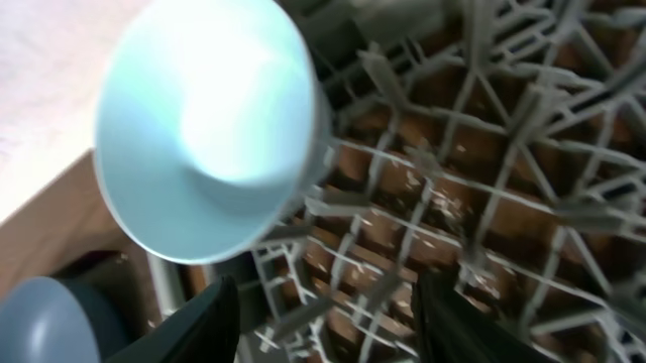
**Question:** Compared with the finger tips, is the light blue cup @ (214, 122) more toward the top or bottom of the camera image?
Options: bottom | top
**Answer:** top

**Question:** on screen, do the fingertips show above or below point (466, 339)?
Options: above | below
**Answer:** above

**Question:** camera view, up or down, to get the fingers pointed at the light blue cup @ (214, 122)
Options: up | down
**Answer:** up

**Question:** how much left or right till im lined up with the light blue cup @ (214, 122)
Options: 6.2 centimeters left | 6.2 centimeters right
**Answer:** 6.2 centimeters left

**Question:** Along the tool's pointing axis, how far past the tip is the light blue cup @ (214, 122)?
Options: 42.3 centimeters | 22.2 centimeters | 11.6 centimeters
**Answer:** 11.6 centimeters

